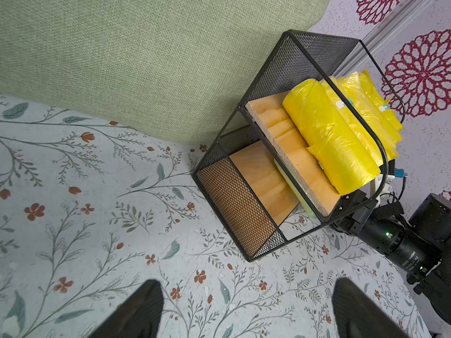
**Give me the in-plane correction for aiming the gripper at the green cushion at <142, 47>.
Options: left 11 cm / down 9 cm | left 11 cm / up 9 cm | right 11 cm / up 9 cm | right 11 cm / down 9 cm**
left 11 cm / up 9 cm

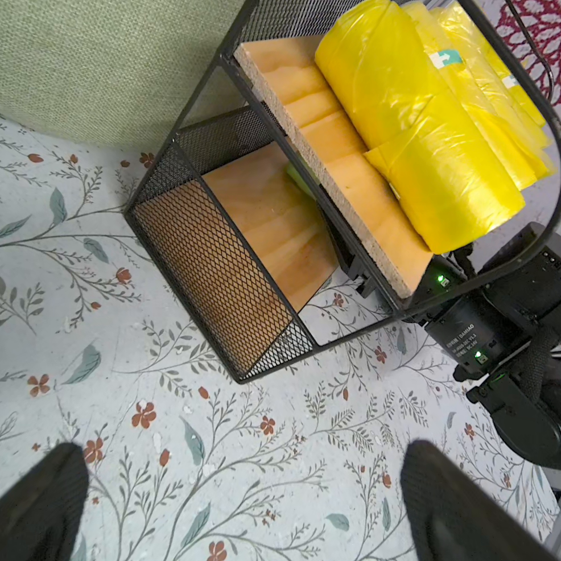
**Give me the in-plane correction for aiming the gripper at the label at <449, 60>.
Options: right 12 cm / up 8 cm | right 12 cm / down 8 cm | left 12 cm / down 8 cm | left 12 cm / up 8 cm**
right 12 cm / up 8 cm

